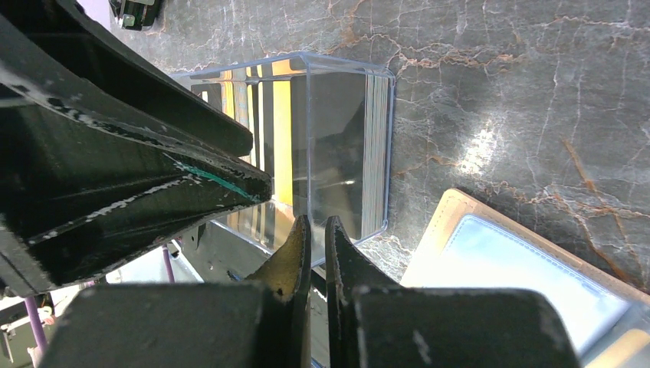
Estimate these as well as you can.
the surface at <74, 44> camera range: 111 mm.
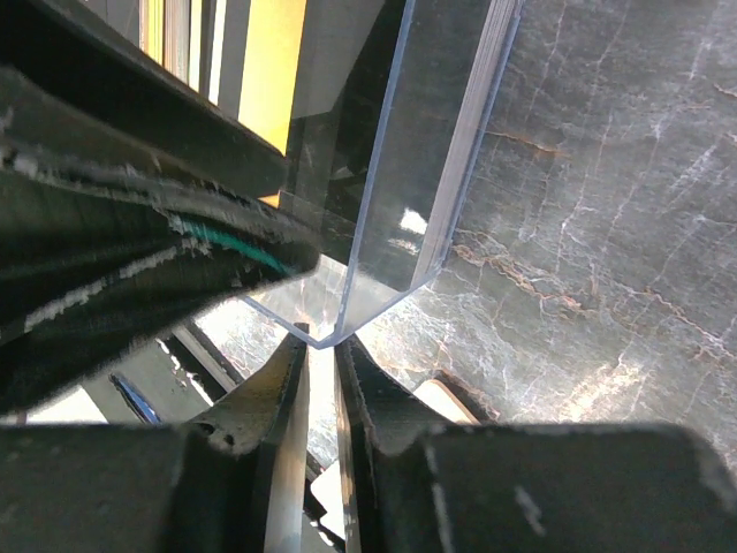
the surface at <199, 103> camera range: 108 mm.
